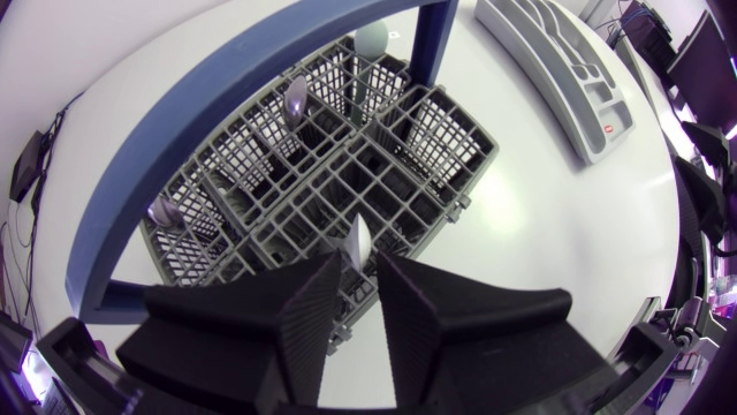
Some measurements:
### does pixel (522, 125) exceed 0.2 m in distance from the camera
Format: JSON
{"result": true}

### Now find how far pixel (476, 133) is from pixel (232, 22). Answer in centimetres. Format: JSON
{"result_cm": 45.0}

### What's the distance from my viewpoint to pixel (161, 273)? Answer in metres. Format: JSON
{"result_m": 0.125}

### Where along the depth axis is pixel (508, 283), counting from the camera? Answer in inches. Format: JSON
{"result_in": 9.5}

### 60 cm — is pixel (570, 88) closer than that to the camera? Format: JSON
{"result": true}

